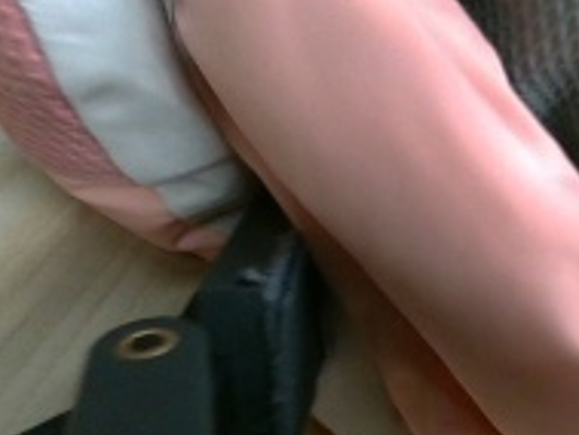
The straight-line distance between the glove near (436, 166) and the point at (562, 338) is 2.2 centimetres.
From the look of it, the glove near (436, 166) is 6.2 centimetres from the camera.
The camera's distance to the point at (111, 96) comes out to 7.2 centimetres.
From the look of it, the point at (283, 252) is 7.1 centimetres from the camera.
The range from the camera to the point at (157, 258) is 10.8 centimetres.
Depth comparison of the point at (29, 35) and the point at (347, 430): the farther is the point at (347, 430).
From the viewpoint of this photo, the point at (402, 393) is 8.1 centimetres away.
